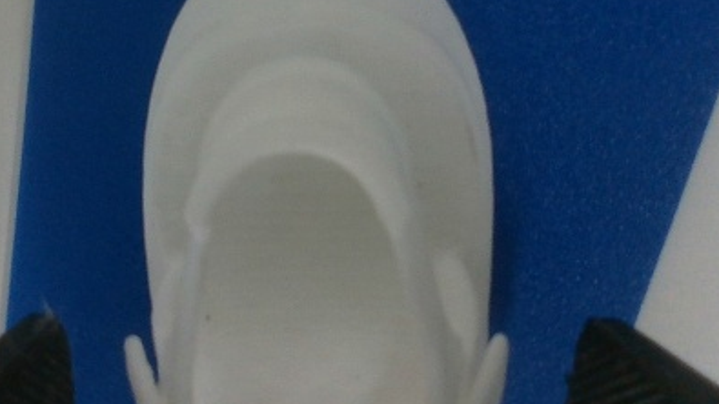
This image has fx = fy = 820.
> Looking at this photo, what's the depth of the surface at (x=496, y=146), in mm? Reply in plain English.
Somewhere near 154 millimetres.
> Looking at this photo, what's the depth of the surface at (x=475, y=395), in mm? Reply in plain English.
Somewhere near 168 millimetres.
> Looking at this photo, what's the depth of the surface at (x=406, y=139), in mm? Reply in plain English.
Somewhere near 146 millimetres.
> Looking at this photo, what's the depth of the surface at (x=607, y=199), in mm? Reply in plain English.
Somewhere near 159 millimetres.
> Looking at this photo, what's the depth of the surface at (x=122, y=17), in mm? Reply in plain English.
Somewhere near 143 millimetres.
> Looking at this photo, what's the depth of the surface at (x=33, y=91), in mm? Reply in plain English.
Somewhere near 146 millimetres.
